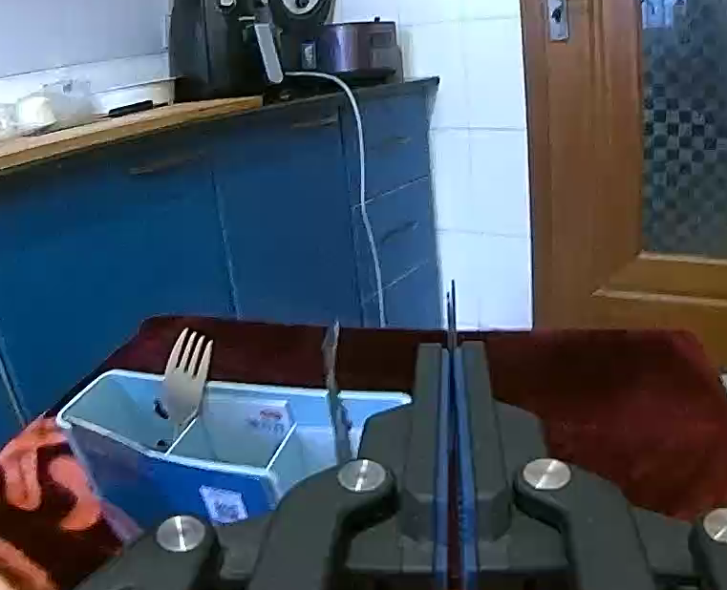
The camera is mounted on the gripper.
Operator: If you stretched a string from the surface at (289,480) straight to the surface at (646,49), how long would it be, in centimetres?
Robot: 129.6
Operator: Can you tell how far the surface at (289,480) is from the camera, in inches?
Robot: 11.4
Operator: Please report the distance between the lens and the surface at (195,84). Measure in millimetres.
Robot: 1208
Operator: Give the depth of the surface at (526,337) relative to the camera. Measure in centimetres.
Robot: 53.8
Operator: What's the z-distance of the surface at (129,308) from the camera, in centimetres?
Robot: 90.1
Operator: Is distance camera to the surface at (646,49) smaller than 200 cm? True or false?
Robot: true
